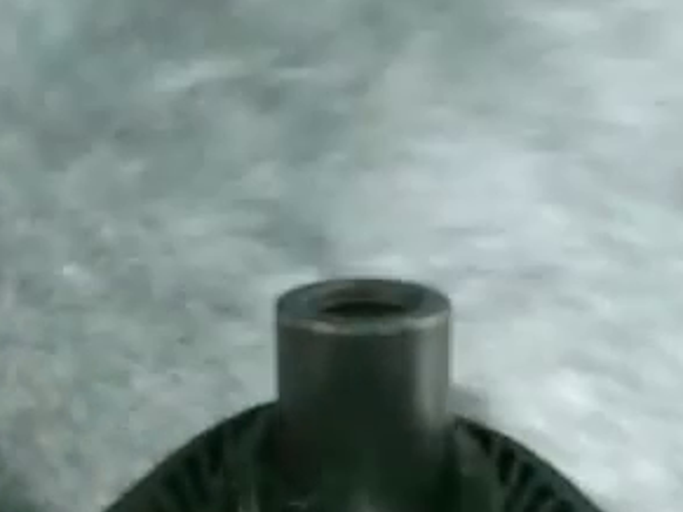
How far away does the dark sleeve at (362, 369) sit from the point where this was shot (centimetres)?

11.4

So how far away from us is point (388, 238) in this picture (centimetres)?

17.7

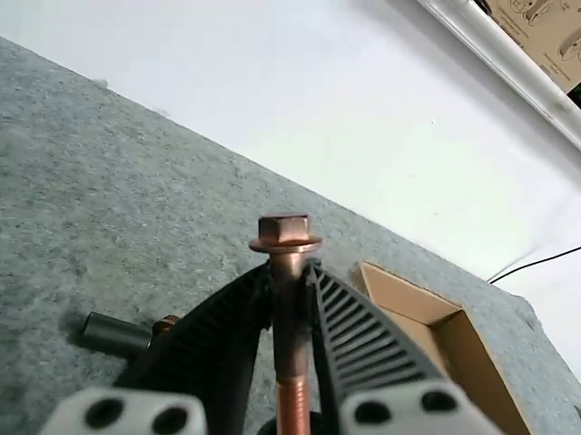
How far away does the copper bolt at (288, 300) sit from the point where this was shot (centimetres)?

11.7

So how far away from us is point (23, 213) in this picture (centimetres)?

25.0

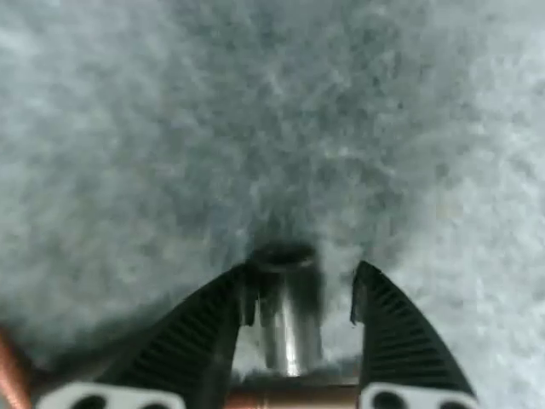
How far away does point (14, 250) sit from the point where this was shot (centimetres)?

10.9

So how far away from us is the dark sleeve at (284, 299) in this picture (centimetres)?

11.1

